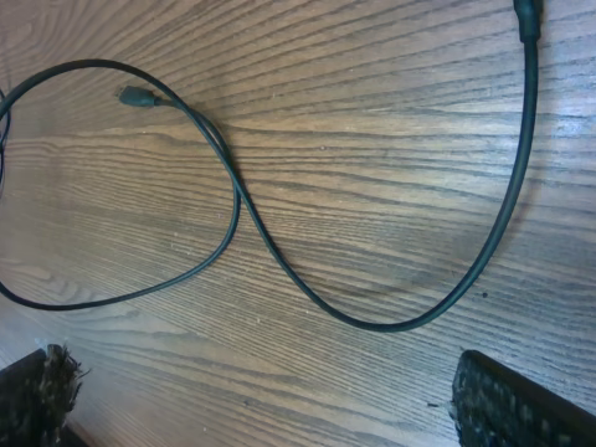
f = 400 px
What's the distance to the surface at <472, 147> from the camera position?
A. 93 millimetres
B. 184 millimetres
B. 184 millimetres
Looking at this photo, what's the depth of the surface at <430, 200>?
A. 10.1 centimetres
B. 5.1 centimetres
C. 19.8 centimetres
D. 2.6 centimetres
C. 19.8 centimetres
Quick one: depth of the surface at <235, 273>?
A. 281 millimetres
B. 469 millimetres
A. 281 millimetres
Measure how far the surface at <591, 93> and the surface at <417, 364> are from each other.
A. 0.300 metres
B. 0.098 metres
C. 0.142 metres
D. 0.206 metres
C. 0.142 metres
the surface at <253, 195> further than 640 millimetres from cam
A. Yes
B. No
B. No
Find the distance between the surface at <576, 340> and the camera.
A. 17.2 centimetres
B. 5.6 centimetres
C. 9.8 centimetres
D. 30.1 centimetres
A. 17.2 centimetres
